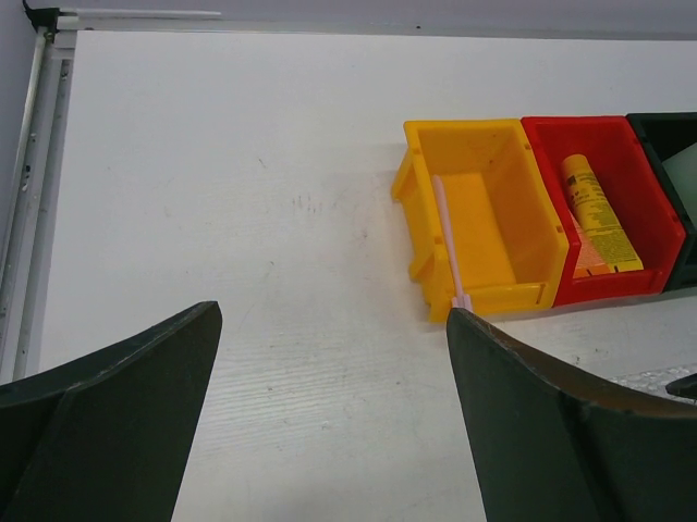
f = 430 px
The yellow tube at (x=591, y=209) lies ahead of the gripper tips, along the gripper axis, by 24.1 cm.
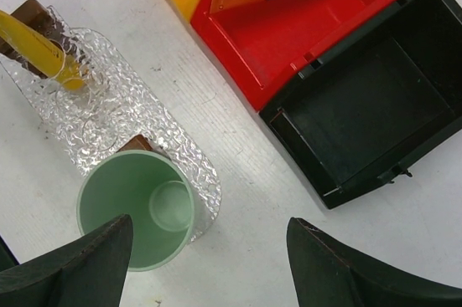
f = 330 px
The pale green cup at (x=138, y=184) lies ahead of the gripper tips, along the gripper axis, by 12.0 cm.
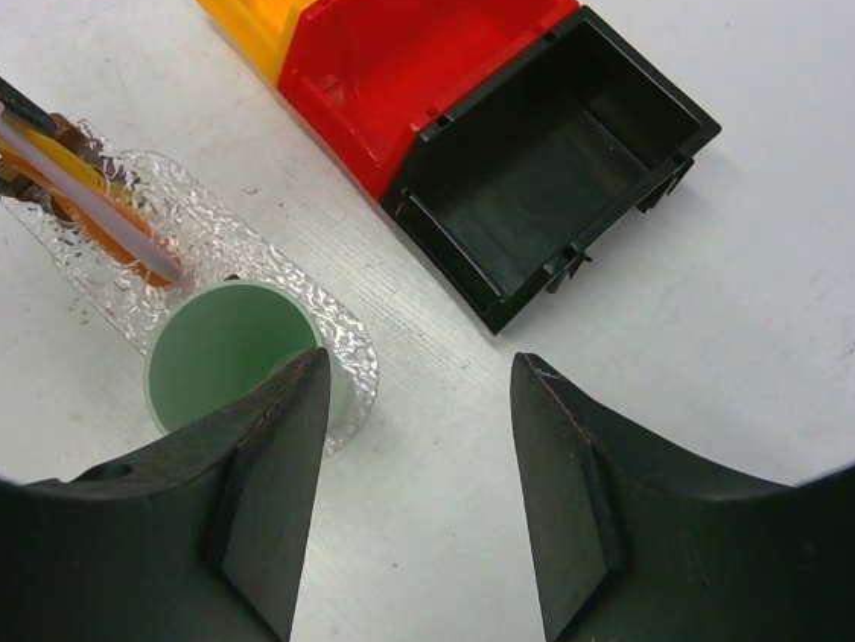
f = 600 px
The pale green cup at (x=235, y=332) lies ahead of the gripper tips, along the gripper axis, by 11.2 cm.
